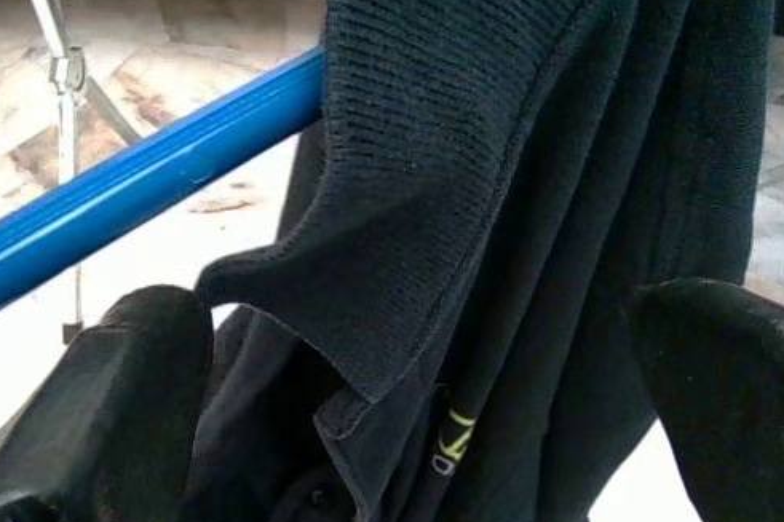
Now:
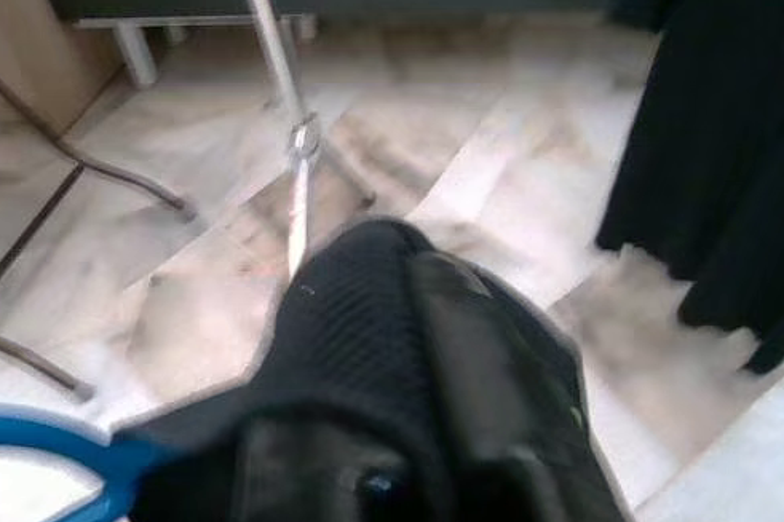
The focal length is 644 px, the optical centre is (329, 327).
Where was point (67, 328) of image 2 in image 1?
out of view
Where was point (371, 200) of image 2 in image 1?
hidden
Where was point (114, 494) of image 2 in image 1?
moved
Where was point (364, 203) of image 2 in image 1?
hidden
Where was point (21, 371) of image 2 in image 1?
out of view
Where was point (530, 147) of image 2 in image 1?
hidden
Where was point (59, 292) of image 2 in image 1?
out of view
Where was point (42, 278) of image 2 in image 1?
out of view
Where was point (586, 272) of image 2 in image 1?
hidden
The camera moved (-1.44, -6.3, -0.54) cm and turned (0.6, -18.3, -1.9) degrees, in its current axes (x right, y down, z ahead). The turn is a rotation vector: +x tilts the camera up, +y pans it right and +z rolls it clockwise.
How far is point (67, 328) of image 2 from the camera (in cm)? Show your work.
In image 1: out of view, so can't triangulate
Estimated depth ≈ 110.2 cm
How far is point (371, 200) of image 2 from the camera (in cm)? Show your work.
In image 1: hidden, so can't triangulate
Estimated depth ≈ 121.2 cm
